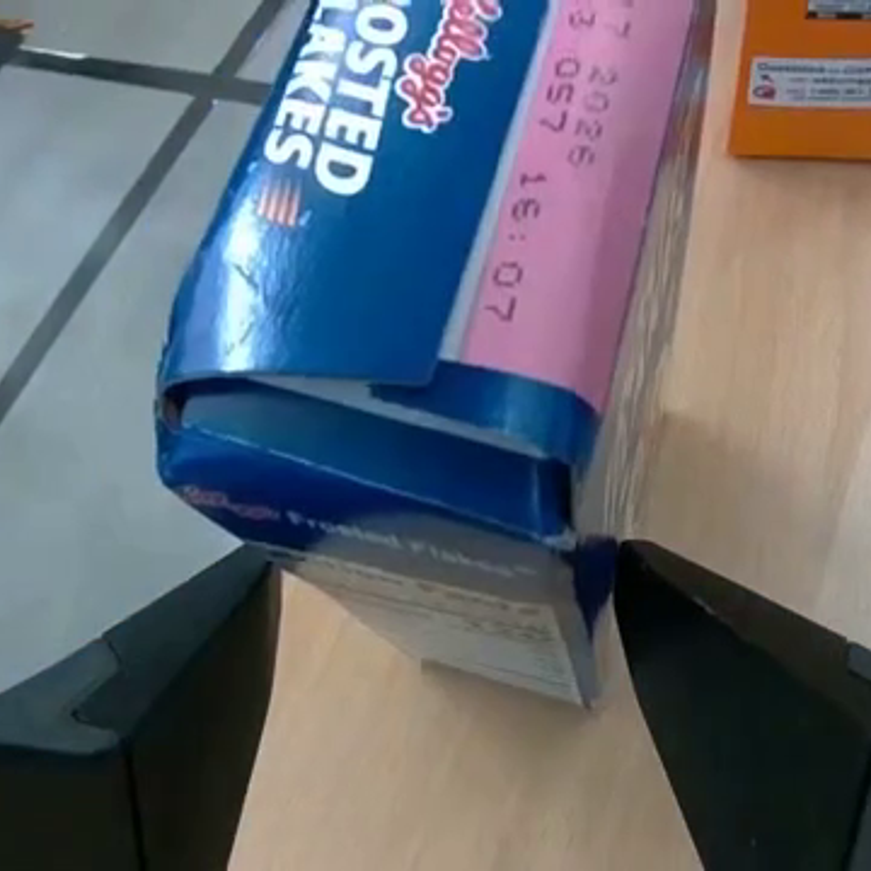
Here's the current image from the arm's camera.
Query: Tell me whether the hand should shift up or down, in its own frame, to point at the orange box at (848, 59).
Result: up
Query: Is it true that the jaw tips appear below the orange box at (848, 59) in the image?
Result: yes
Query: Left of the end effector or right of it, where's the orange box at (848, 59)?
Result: right
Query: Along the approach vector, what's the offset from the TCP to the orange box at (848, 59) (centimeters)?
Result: 8.9
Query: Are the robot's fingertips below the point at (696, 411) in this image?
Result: yes
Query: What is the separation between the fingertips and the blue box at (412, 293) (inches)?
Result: 2.4
